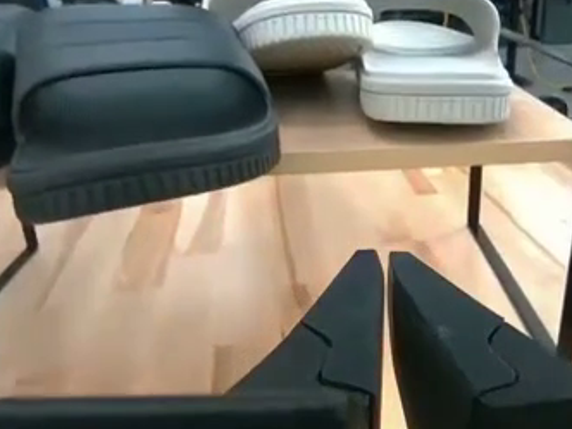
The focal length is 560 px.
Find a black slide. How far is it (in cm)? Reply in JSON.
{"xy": [145, 121], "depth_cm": 21.2}
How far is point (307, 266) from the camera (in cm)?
46.5
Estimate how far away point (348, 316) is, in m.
0.08
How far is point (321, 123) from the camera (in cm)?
31.7
